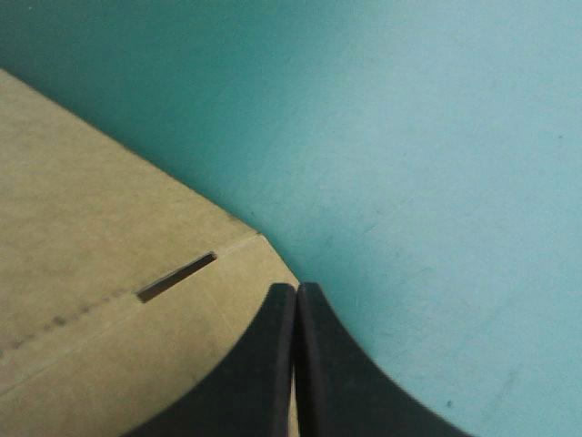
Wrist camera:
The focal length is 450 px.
[request] Along the viewing direction, how far away is point [566, 345]? Report lengths in inches. Round it. Answer in a sentence.
[reply] Along the camera's viewing axis, point [566, 345] is 10 inches out.
[request] depth of point [548, 417]
Report lengths in inches. Round it. Answer in a sentence.
[reply] Point [548, 417] appears at a camera distance of 10 inches.
[request] Let me know how far beyond point [291, 340] point [356, 54] sits along the viewing direction. Report lengths in inches. Round it. Answer in a sentence.
[reply] In this image, point [356, 54] is behind point [291, 340] by roughly 7 inches.
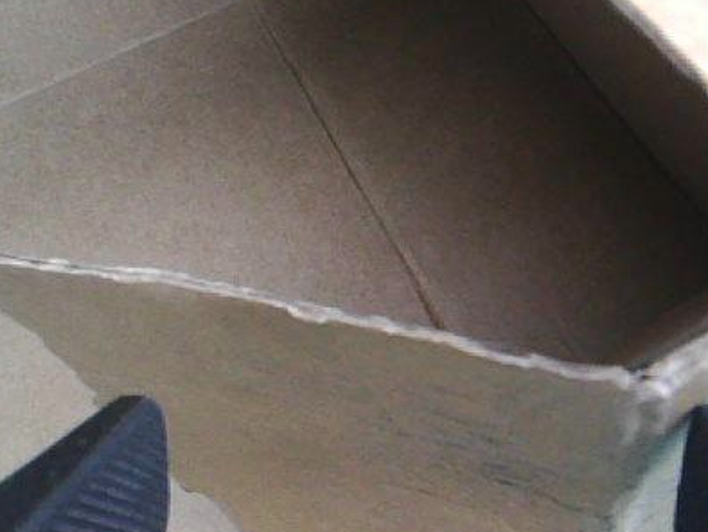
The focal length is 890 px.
[request] Along the viewing direction, how far away is point [279, 286]? Report lengths in inches. Round it. Answer in a sentence.
[reply] Along the camera's viewing axis, point [279, 286] is 12 inches out.
[request] depth of point [112, 229]
Report lengths in inches. Round it. Answer in a sentence.
[reply] Point [112, 229] appears at a camera distance of 13 inches.
